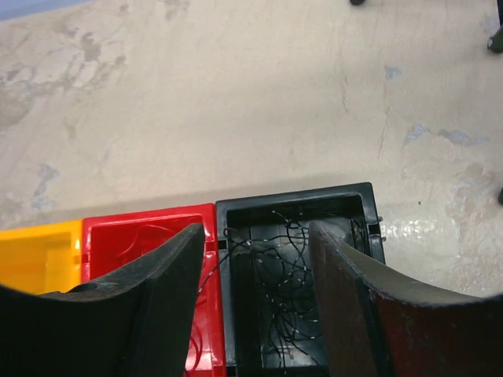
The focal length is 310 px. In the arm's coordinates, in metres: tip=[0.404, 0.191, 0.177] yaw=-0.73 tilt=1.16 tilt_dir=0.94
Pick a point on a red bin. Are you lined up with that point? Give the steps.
Red bin: pixel (115, 239)
Going straight down, the gripper lands at: (292, 254)
Offset right in the picture ≈ -0.147 m
Offset up in the picture ≈ 0.010 m
Picture right, in the arm's axes = (cos(yaw), sin(yaw)) = (cos(-0.73), sin(-0.73)) = (0.745, -0.667)
Picture up, in the arm's axes = (-sin(yaw), cos(yaw)) = (0.667, 0.745)
Move = offset right · picture right + offset up · picture up = -0.147 · (0.745, -0.667) + 0.010 · (0.667, 0.745) = (-0.103, 0.105) m
Goal = tip + move = (0.404, 0.191) + (-0.103, 0.105) = (0.301, 0.296) m
Distance to move = √((-0.103)² + 0.105²) = 0.147 m
Lined up (within 0.02 m)? 0.147 ≥ 0.02, so no
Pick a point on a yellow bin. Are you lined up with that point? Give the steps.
Yellow bin: pixel (41, 258)
Going straight down, the gripper lands at: (292, 254)
Offset right in the picture ≈ -0.287 m
Offset up in the picture ≈ -0.002 m
Picture right, in the arm's axes = (cos(yaw), sin(yaw)) = (cos(-0.73), sin(-0.73)) = (0.745, -0.667)
Picture up, in the arm's axes = (-sin(yaw), cos(yaw)) = (0.667, 0.745)
Move = offset right · picture right + offset up · picture up = -0.287 · (0.745, -0.667) + (-0.002) · (0.667, 0.745) = (-0.215, 0.190) m
Goal = tip + move = (0.404, 0.191) + (-0.215, 0.190) = (0.189, 0.381) m
Distance to move = √((-0.215)² + 0.190²) = 0.287 m
Lined up (within 0.02 m)? 0.287 ≥ 0.02, so no
